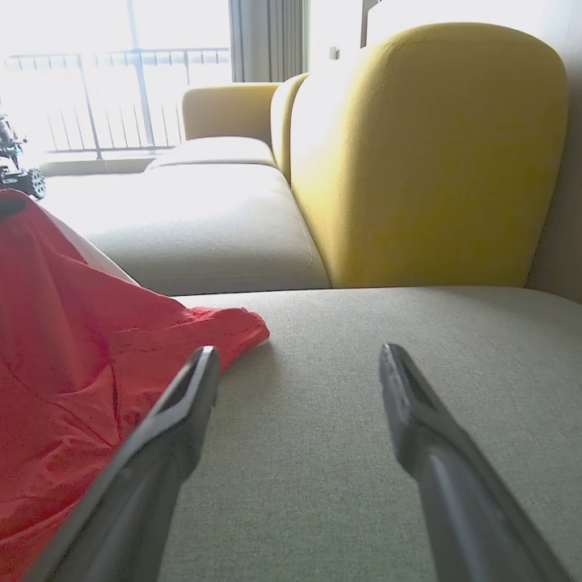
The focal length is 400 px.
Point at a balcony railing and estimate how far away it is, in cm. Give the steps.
Pixel: (92, 99)
Edges: (115, 52), (119, 150)
Span in the image = sqrt((119 - 115)**2 + (150 - 52)**2) = 98 px
Physical span ~ 74.5 cm
Depth = focal length * physical span / span in the image = 400 * 74.5 / 98 = 304.1 cm
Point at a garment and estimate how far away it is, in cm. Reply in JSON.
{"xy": [13, 374], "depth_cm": 28.3}
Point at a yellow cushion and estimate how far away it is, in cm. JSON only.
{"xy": [430, 120], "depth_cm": 50.1}
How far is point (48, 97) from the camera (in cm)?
318.2
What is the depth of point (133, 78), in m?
3.182
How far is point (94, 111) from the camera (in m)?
3.260
